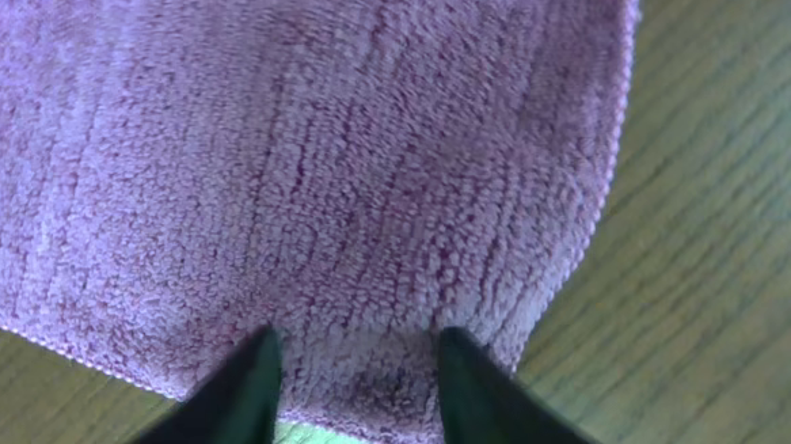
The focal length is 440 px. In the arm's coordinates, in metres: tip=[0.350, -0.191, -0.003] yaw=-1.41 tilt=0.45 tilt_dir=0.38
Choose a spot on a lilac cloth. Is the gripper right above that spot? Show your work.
Lilac cloth: pixel (253, 140)
Where the gripper would land: (353, 355)
Error right in the image ≈ -0.024 m
Error up in the image ≈ 0.048 m
Image right, in the arm's axes = (cos(yaw), sin(yaw)) = (cos(-1.41), sin(-1.41)) = (0.160, -0.987)
Image up, in the arm's axes = (-sin(yaw), cos(yaw)) = (0.987, 0.160)
Move = error right * image right + error up * image up = -0.024 * (0.160, -0.987) + 0.048 * (0.987, 0.160) = (0.044, 0.031) m
New position = tip + move = (0.350, -0.191) + (0.044, 0.031) = (0.394, -0.160) m
Distance to move = sqrt(0.044^2 + 0.031^2) = 0.054 m
Lined up (within 0.02 m)? 0.054 >= 0.02, so no
